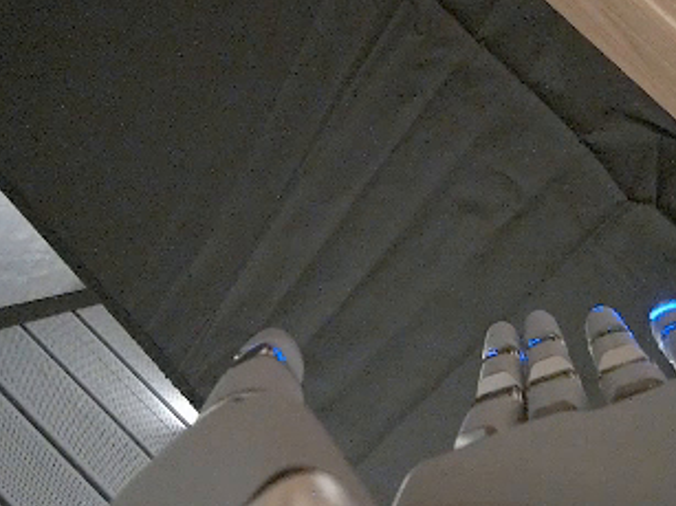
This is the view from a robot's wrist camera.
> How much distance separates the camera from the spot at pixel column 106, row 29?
About 94.4 cm from the camera.
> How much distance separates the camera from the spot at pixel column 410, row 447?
About 79.1 cm from the camera.
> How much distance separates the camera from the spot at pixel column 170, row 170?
About 92.8 cm from the camera.
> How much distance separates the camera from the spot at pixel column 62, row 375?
About 174.9 cm from the camera.
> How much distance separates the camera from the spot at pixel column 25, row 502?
About 138.1 cm from the camera.
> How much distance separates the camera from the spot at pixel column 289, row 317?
About 86.6 cm from the camera.
